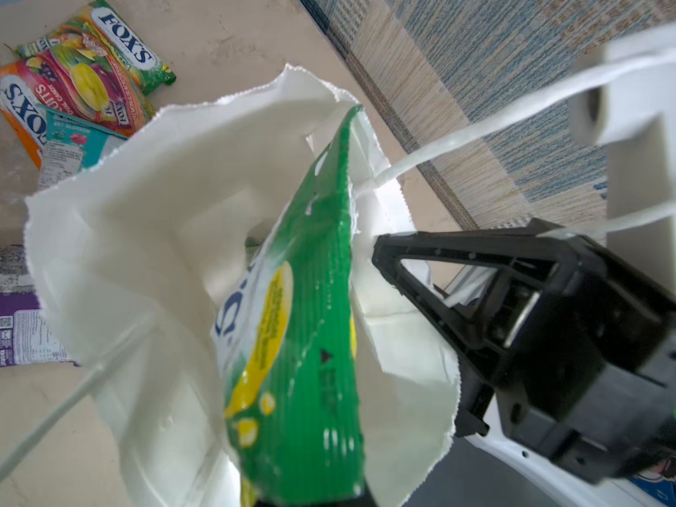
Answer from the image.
**Question:** which is nearer, point x=576, y=389 or point x=7, y=253
**Answer:** point x=576, y=389

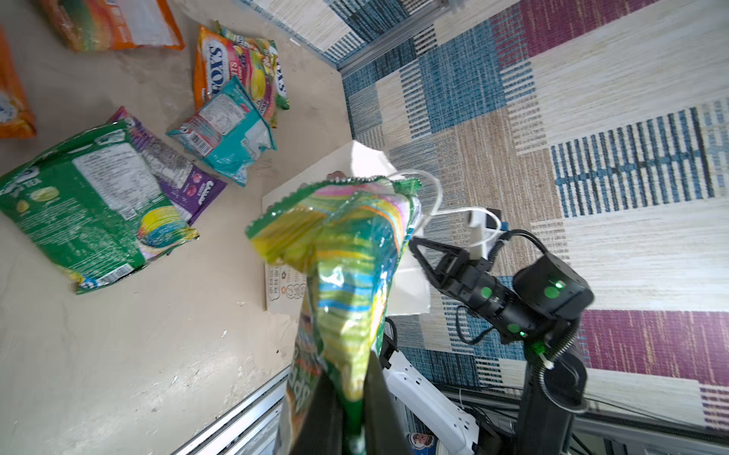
**Question:** which is nearer, point x=111, y=413 or point x=644, y=161
**Answer:** point x=111, y=413

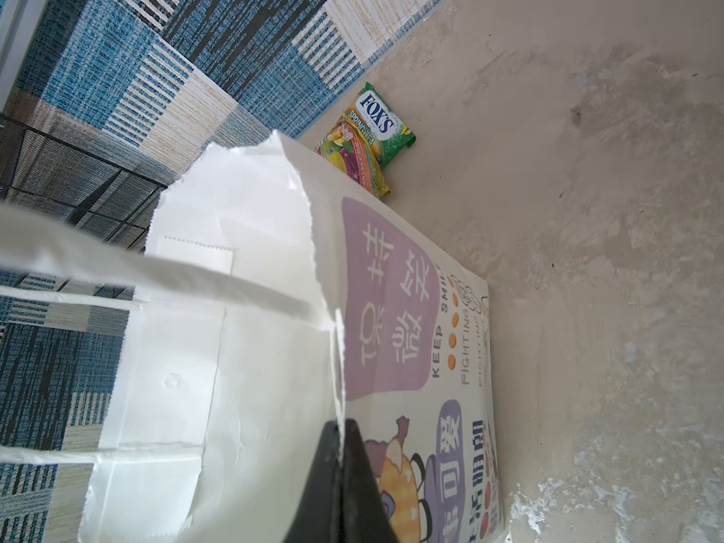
**Question:** which is nearer, point x=393, y=445 or point x=306, y=47
**Answer:** point x=393, y=445

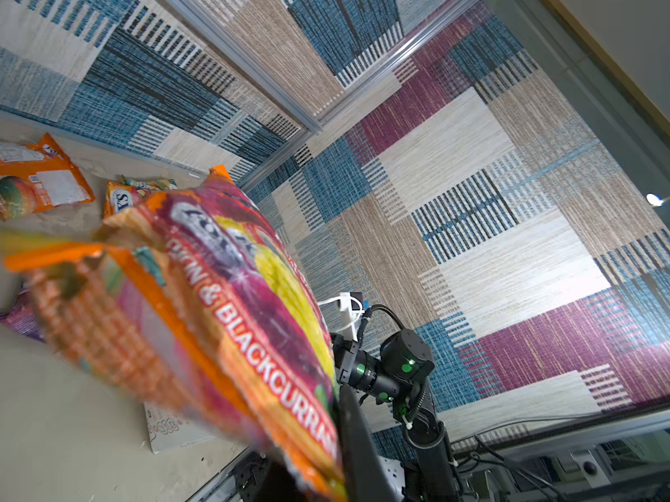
**Question:** which is nearer, point x=381, y=354 or point x=124, y=97
**Answer:** point x=381, y=354

